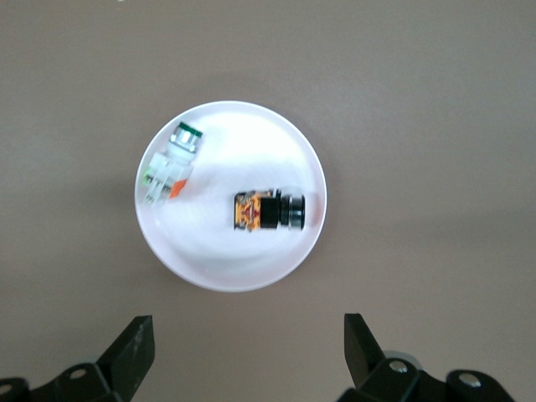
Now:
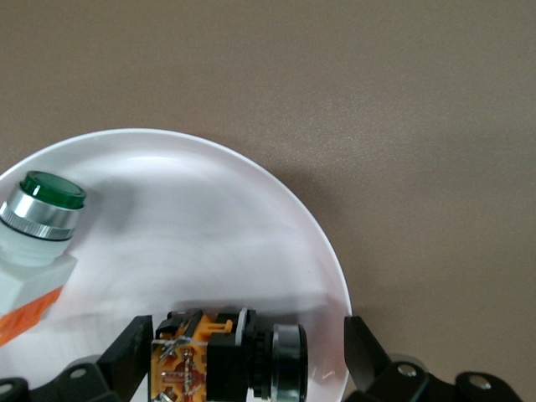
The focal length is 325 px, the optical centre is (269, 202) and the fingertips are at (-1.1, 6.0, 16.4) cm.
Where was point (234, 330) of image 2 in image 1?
[271, 194]
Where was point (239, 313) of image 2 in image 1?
[273, 190]
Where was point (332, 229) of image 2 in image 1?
[318, 151]
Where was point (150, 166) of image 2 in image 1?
[230, 119]
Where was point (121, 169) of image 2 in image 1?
[216, 121]
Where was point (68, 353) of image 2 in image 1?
[188, 212]
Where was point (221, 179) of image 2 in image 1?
[265, 126]
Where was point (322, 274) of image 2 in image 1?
[313, 173]
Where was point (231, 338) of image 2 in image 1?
[270, 196]
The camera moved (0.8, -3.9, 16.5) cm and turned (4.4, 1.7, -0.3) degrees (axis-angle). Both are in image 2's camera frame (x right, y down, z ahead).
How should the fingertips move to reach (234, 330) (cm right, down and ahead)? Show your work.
Match in image 1: (271, 194)
Lens distortion: small
Corrected for the turn = (271, 194) rotated by (-4.4, -1.7, 0.3) degrees = (261, 219)
Disparity in y = 219 - 330 = -111 px
Pixels from centre = 219 - 202 = 17 px
Depth = (focal length * move down - pixels from centre * move ahead) / disparity = (325 * (-3.9) - 17 * 16.5) / (-111) = (-1267.5 - 280.5) / (-111) = -1548 / (-111) = 13.9 cm
Right of the camera = (x - centre x) * depth / focal length = (234 - 269) * 13.9 / 325 = -1.5 cm
Down from the camera = (y - centre y) * depth / focal length = (330 - 202) * 13.9 / 325 = 5.5 cm
From the fingertips = (right, down, depth) - fingertips = (-1.5, 5.5, 13.9) - (-1.1, 6.0, 16.4) = (-0.4, -0.5, -2.5) cm
Between the fingers? yes
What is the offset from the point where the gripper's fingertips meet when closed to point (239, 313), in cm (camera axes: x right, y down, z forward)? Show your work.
Match in image 1: (273, 190)
Lens distortion: small
Corrected for the turn = (273, 190) rotated by (-4.4, -1.7, 0.3) degrees = (263, 215)
Disparity in y = 215 - 313 = -98 px
Pixels from centre = 215 - 202 = 13 px
Depth = (focal length * move down - pixels from centre * move ahead) / disparity = (325 * (-3.9) - 13 * 16.5) / (-98) = (-1267.5 - 214.5) / (-98) = -1482 / (-98) = 15.1 cm
Right of the camera = (x - centre x) * depth / focal length = (239 - 269) * 15.1 / 325 = -1.4 cm
Down from the camera = (y - centre y) * depth / focal length = (313 - 202) * 15.1 / 325 = 5.2 cm
From the fingertips = (right, down, depth) - fingertips = (-1.4, 5.2, 15.1) - (-1.1, 6.0, 16.4) = (-0.3, -0.8, -1.3) cm
Between the fingers? yes
